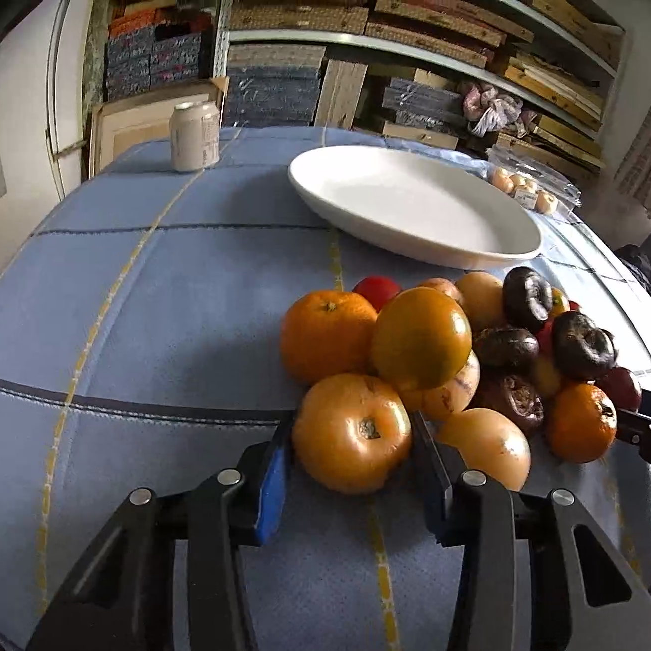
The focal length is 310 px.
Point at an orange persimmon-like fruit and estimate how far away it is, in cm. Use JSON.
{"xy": [351, 433], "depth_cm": 10.0}
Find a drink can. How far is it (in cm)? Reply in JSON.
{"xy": [195, 135], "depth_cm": 26.9}
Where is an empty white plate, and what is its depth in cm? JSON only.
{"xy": [416, 206], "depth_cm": 30.4}
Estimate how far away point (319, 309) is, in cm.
13.3
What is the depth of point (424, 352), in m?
0.105
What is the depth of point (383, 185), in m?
0.325
